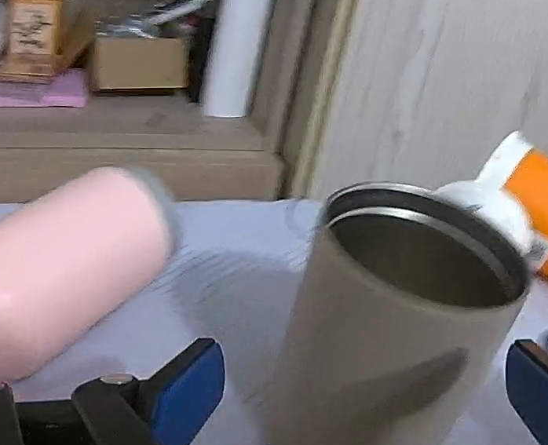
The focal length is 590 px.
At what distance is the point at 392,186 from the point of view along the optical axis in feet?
0.700

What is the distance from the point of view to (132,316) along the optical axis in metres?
0.280

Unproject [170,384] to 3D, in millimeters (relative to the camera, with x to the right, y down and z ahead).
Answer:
(-21, 33, 114)

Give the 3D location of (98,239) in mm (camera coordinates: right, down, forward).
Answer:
(-76, 7, 244)

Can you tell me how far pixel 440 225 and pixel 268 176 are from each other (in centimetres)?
47.7

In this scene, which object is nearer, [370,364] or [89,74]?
[370,364]

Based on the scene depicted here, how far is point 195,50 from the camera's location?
0.733m

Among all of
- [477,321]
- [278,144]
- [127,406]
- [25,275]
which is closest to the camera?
[127,406]

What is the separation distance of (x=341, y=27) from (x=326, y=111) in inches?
3.73

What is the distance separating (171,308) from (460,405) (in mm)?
155

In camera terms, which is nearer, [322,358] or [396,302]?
[396,302]

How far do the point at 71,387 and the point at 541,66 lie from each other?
680mm

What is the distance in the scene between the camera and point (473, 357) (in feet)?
0.567

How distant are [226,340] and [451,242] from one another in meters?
0.123

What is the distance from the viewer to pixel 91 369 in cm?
24.4

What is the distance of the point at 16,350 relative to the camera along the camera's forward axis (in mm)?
211

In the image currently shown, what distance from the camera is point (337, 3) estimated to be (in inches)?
22.89

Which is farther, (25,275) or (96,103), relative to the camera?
(96,103)

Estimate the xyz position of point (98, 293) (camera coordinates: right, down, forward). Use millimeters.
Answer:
(-76, 30, 244)

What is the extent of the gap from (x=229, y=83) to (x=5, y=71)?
284 mm

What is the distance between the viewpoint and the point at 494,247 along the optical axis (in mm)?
201

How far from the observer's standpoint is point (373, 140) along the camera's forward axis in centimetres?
66.6

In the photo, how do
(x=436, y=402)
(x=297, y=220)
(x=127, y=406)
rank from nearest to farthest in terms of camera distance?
(x=127, y=406) → (x=436, y=402) → (x=297, y=220)
